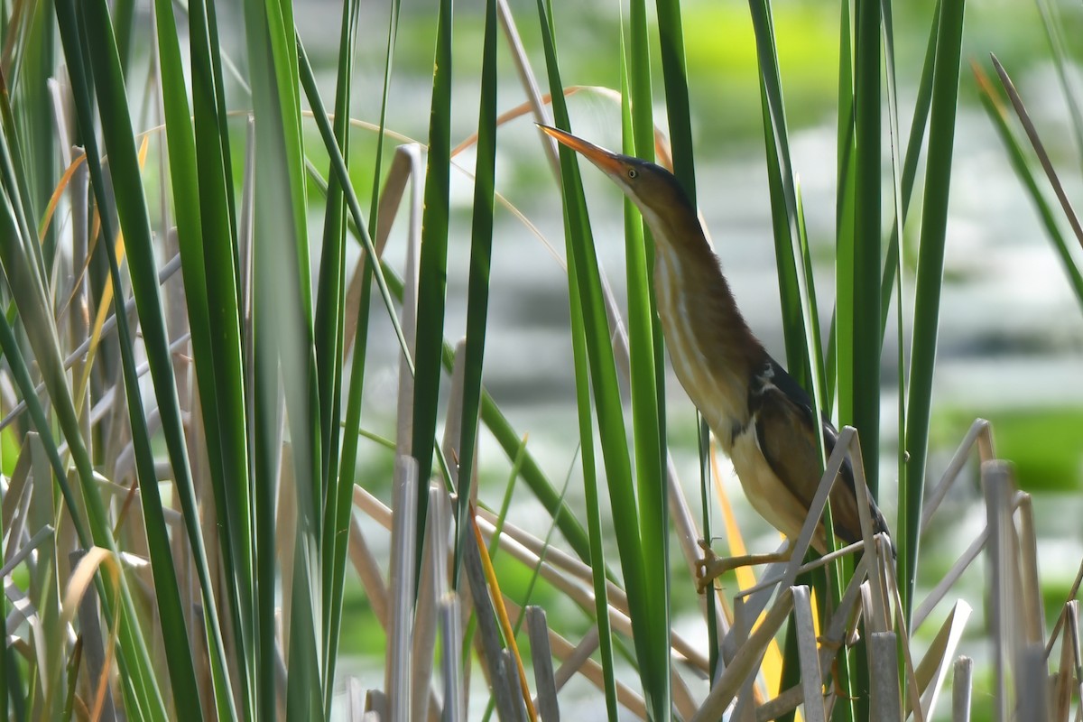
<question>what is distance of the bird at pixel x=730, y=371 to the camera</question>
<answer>Roughly 953 millimetres.</answer>
